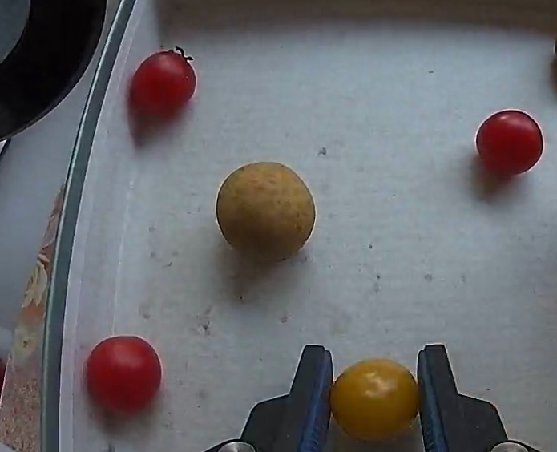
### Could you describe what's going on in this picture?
A dark gripper at the bottom of the view has a yellow-orange, tomato-like item between its fingers. Around it, on a pale, speckled surface with a raised edge, are three small red tomatoes and a round brownish object. Part of a dark, rounded item shows in the top left corner.

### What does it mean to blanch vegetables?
Boil briefly, then cool in ice water.

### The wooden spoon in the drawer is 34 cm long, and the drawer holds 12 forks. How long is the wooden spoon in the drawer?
The wooden spoon is 34 cm long.

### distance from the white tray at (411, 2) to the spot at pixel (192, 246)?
0.121 m

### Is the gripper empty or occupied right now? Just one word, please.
Occupied

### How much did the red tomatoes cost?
Can't tell from the photo.

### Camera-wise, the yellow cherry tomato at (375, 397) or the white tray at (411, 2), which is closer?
the yellow cherry tomato

